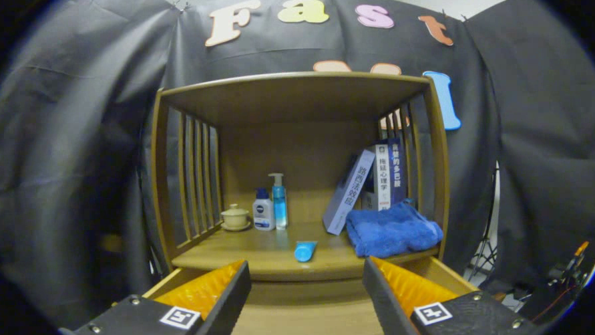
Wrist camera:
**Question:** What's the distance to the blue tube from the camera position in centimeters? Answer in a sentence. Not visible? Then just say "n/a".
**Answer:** I'd estimate 38.0 cm.

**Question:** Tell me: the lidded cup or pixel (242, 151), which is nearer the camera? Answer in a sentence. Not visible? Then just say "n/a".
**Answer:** The lidded cup sits closer.

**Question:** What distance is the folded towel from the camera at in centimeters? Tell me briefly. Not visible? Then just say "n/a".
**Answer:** Roughly 36.7 cm from the viewpoint.

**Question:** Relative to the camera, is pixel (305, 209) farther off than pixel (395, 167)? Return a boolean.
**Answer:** True

